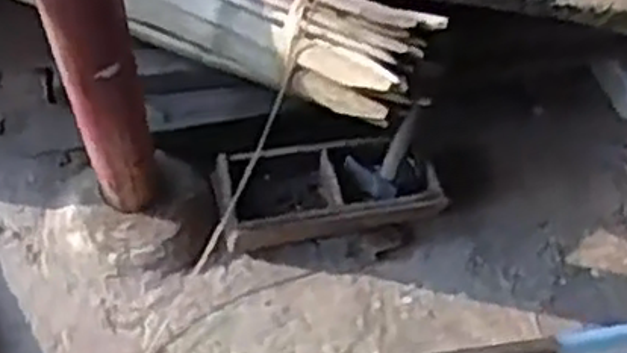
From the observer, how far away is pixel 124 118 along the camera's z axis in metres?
1.10

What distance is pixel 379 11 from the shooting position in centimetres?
125.1

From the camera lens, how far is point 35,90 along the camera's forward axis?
1.36 m

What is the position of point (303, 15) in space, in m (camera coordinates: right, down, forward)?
(-0.012, -0.195, 1.223)

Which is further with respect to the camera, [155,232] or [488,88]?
[488,88]

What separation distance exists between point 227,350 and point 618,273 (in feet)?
1.81

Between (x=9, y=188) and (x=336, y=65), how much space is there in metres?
0.49

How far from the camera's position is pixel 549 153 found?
4.777 feet

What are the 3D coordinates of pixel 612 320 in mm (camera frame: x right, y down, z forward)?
(405, 195, 1350)

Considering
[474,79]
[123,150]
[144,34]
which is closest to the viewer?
[123,150]

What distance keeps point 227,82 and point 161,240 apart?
8.73 inches

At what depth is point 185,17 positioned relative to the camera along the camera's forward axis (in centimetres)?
127.0

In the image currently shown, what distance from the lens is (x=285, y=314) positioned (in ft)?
4.32

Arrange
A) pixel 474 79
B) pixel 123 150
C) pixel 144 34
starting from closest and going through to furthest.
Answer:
pixel 123 150 → pixel 144 34 → pixel 474 79

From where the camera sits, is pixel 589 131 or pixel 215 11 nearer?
pixel 215 11

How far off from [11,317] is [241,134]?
0.38 metres

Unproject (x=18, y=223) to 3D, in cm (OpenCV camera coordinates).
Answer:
(-39.2, 6.3, 133.8)

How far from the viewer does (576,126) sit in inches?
58.80

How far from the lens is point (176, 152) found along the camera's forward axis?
1359 mm

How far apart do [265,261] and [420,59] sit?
0.34 meters

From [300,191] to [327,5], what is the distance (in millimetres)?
275

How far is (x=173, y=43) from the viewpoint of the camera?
128.9cm

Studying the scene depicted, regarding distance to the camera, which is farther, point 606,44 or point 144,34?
point 606,44
